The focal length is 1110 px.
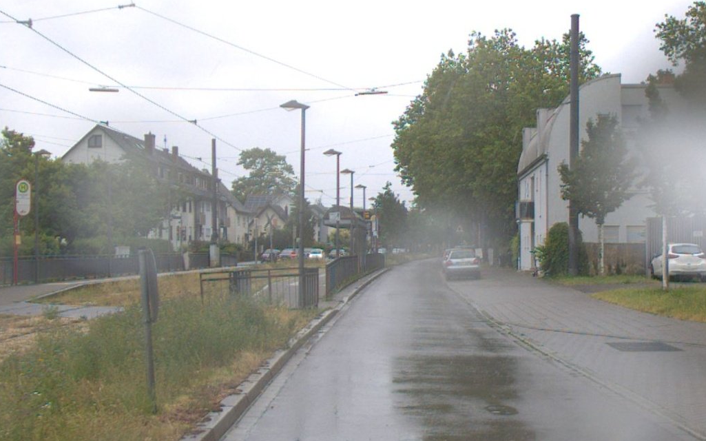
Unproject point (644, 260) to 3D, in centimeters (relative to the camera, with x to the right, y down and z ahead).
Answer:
(1303, 173, 4901)

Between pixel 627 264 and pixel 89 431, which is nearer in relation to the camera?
pixel 89 431

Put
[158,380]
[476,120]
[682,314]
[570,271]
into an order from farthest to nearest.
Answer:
[476,120], [570,271], [682,314], [158,380]

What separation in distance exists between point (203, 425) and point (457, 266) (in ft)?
149

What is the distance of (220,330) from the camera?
1327cm

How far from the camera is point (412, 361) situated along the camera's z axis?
581 inches

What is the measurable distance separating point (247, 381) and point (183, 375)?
1050 millimetres

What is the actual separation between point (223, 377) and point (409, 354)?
478 cm

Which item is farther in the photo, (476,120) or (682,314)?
(476,120)

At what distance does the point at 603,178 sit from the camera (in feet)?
146

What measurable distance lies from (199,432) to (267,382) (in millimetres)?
3569

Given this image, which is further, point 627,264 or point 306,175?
point 627,264

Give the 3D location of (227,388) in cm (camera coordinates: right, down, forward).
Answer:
(-120, 153, 1069)

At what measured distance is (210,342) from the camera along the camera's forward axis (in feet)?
42.9

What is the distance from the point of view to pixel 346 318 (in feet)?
76.5

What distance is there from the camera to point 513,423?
9625 mm

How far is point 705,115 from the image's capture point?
26840 millimetres

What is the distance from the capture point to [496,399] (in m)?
11.0

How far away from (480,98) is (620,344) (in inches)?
2318

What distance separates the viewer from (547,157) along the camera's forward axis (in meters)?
53.4

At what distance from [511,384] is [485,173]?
204 ft

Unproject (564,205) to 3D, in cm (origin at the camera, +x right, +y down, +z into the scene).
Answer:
(1023, -70, 5325)

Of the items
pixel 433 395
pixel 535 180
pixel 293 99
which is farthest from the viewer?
pixel 535 180
